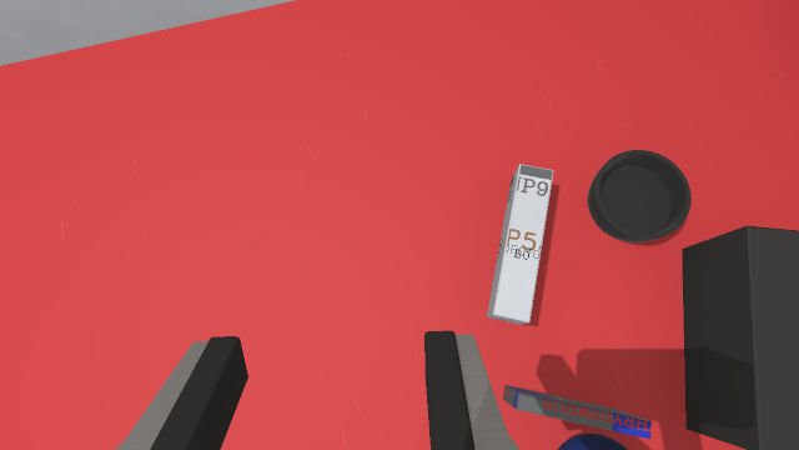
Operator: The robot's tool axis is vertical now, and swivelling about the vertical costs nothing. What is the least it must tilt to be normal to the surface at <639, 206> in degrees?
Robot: 0
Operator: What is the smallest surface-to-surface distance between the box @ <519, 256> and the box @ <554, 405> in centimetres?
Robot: 3.3
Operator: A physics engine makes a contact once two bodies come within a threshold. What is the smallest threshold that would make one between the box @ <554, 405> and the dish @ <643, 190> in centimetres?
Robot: 8.9
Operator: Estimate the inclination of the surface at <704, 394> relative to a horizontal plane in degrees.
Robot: 90
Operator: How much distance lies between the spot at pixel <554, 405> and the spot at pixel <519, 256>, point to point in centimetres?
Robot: 7.2
